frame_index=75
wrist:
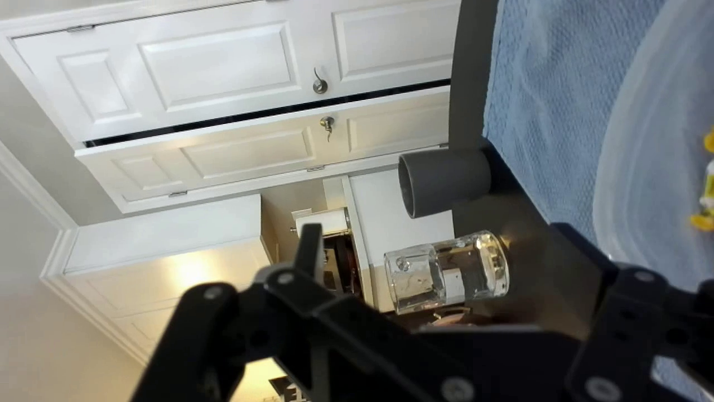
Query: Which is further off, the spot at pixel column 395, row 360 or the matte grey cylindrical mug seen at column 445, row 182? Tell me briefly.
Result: The matte grey cylindrical mug seen at column 445, row 182 is more distant.
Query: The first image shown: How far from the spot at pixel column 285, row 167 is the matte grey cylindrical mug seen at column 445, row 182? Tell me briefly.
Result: Looks like 71.4 inches.
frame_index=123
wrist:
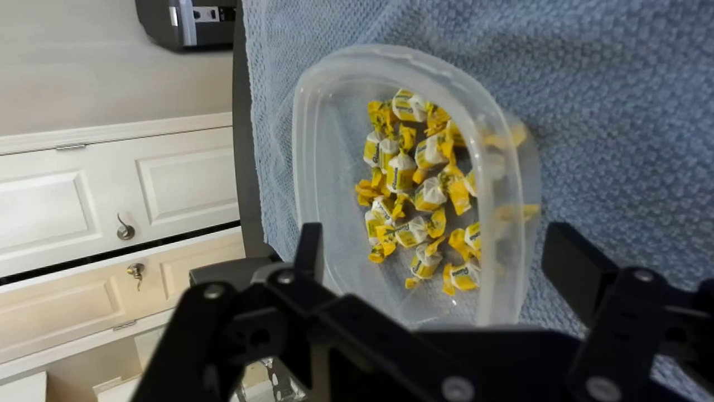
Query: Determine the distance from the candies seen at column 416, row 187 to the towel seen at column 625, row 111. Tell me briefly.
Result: Roughly 4.9 inches in a straight line.
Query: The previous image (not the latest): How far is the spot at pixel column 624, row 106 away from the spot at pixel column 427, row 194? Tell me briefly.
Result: Roughly 10.6 inches in a straight line.
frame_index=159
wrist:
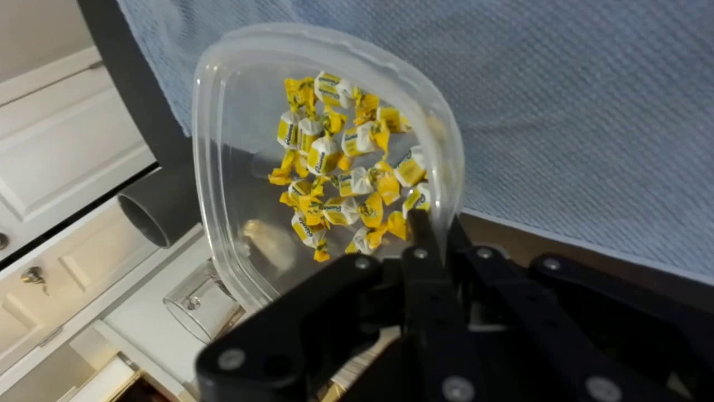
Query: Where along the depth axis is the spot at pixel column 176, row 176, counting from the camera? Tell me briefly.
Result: It's 20.3 inches away.
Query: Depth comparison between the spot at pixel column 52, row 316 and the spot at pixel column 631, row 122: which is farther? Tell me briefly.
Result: The spot at pixel column 52, row 316 is farther.
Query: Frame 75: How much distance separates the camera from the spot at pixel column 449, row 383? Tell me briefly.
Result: Approximately 2.8 inches.
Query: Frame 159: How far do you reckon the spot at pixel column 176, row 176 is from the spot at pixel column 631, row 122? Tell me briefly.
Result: About 18.9 inches.
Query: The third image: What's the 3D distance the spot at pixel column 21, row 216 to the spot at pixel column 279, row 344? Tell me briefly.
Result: Close to 75.1 inches.
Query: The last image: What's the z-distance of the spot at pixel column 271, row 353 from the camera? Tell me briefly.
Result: Somewhere near 3.4 inches.
